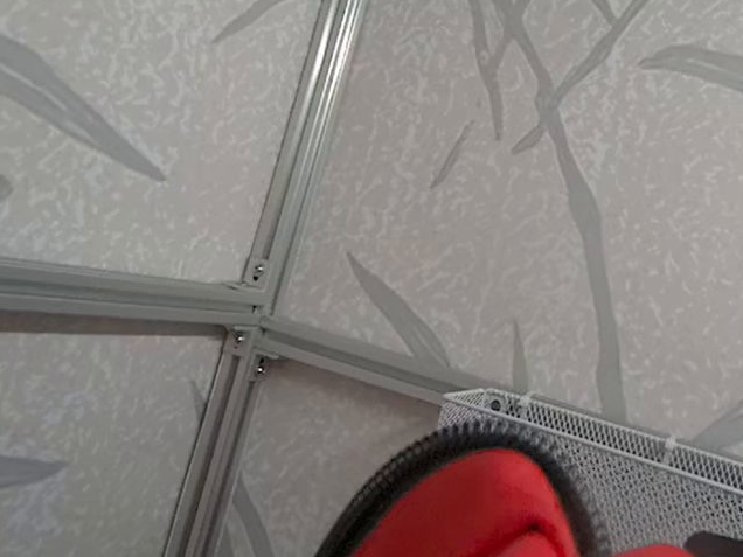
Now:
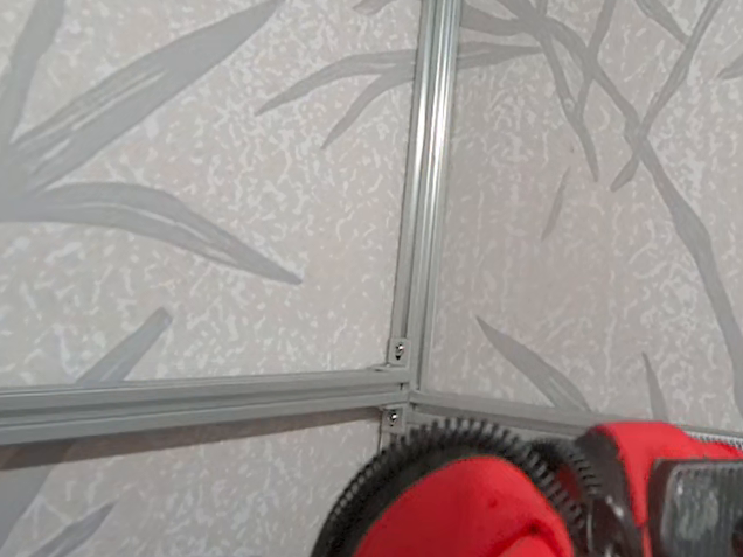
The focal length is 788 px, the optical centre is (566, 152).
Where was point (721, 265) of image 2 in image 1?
[606, 248]
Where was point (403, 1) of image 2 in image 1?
out of view
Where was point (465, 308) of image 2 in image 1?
[336, 241]
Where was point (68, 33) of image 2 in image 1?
out of view
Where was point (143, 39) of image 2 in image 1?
out of view
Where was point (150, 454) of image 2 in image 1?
out of view
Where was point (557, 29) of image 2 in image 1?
out of view
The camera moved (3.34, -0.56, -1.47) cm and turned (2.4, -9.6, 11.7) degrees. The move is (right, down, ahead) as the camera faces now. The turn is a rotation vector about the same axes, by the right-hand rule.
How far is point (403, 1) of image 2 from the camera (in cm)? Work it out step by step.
In image 1: out of view, so can't triangulate
Depth by eye: about 86.9 cm
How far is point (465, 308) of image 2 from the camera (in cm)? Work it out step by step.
In image 1: (336, 241)
Lens distortion: small, but non-square pixels can throw off triangulation
Depth by eye: about 83.8 cm
